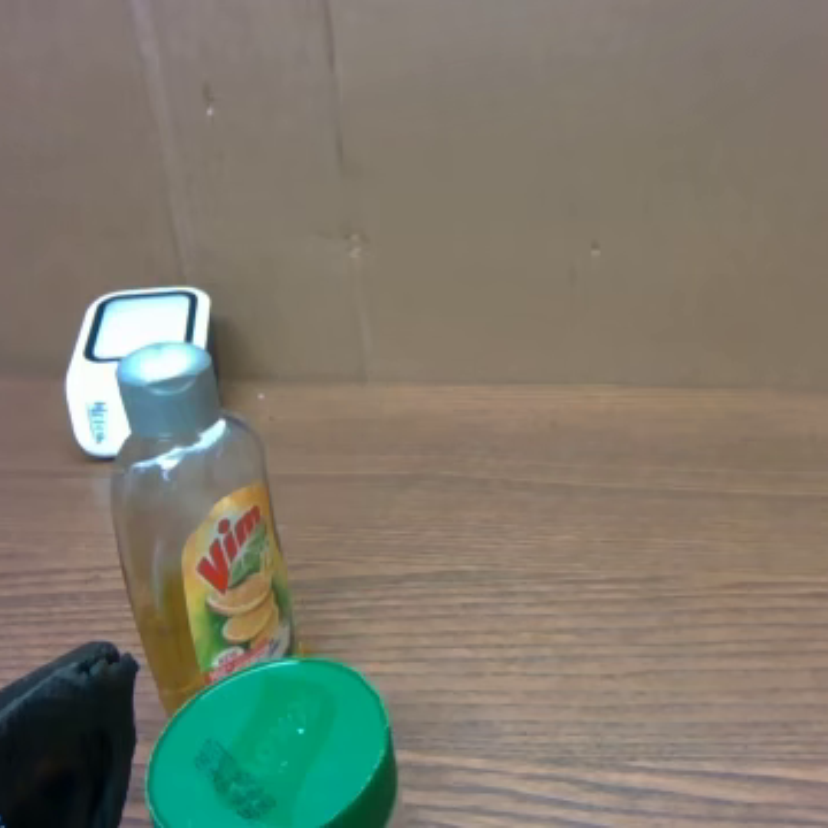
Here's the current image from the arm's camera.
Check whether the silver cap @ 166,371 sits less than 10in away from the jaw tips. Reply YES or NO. YES.
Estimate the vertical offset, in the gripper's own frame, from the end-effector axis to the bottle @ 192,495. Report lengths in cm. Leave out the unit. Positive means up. -6.5
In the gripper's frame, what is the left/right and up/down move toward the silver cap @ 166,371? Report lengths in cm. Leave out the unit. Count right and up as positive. [-12.1, -2.1]
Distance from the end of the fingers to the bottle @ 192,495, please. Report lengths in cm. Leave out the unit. 20.3
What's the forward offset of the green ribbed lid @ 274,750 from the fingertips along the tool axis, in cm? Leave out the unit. 7.6
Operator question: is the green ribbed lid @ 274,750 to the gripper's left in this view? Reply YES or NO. YES.
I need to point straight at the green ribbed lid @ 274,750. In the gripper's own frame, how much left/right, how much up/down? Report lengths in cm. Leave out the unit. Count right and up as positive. [-6.9, -10.1]
